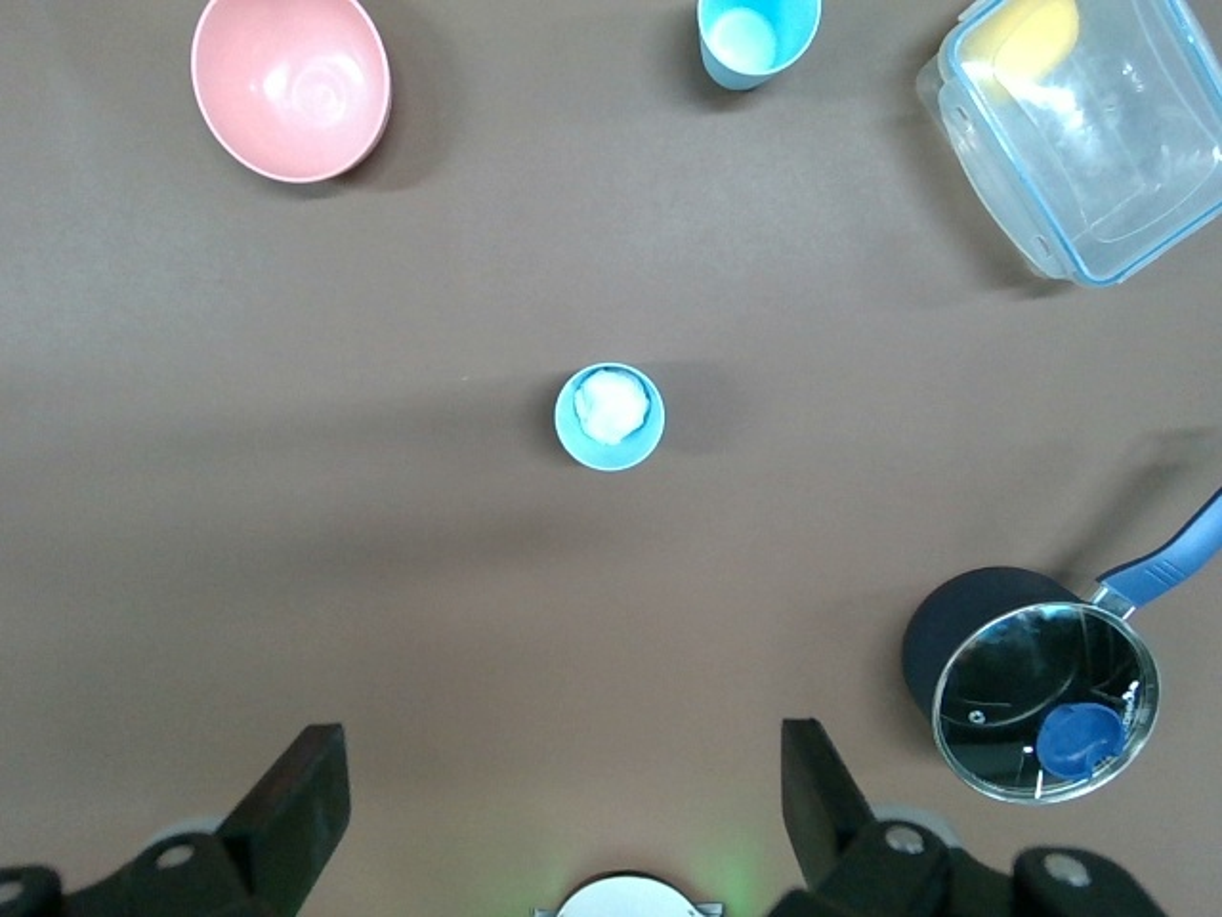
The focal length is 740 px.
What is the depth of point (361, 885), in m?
0.718
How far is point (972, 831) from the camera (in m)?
0.690
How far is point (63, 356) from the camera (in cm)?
59.5
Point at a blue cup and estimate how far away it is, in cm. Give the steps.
Position in the image: (604, 457)
Edges: (610, 363), (610, 470)
Size in the image = 470 - 363 = 107 px
True size ≈ 8.2 cm
Distance = focal length × true size / size in the image = 740 × 8.2 / 107 = 56.7 cm
